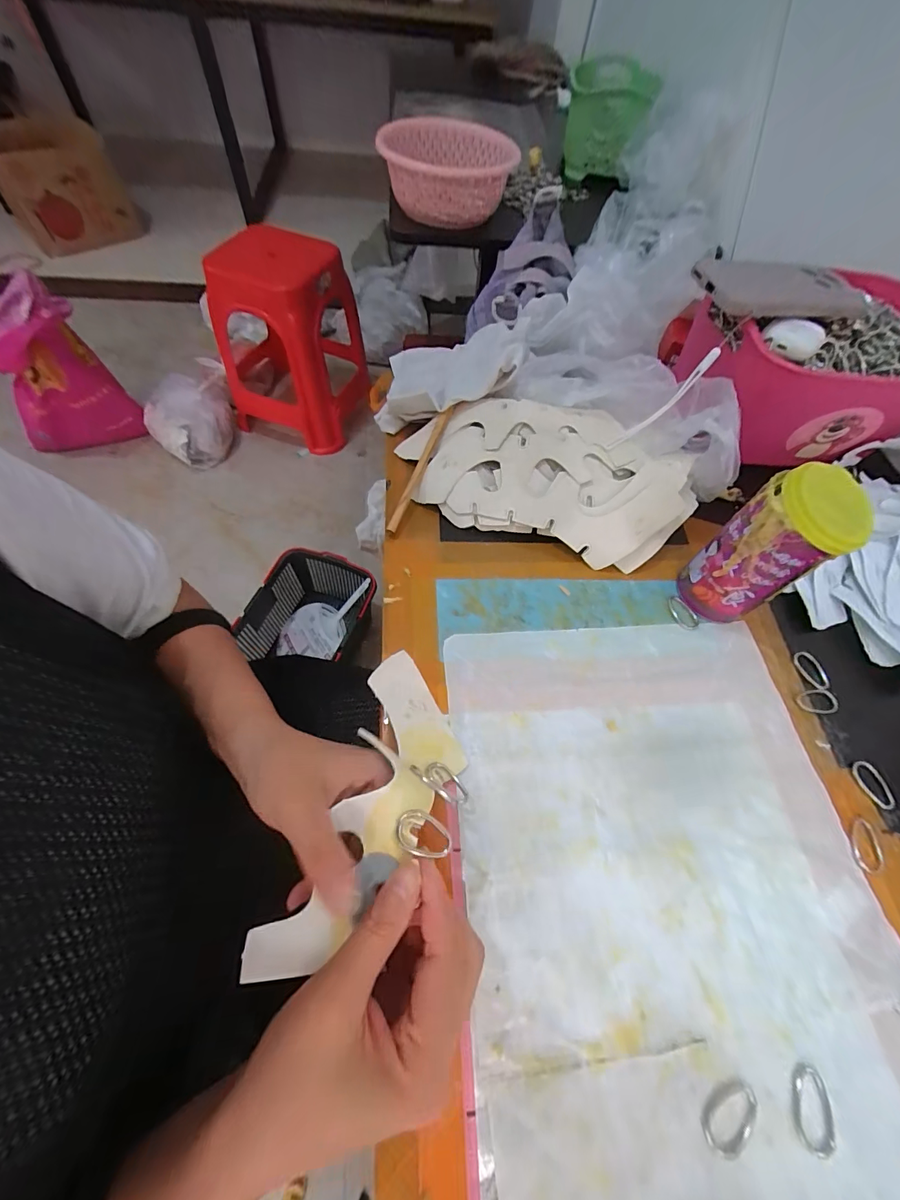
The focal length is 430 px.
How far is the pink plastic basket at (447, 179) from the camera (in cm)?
70.6
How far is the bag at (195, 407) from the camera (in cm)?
139.7
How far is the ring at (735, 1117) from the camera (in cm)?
22.4
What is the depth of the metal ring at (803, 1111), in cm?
22.6
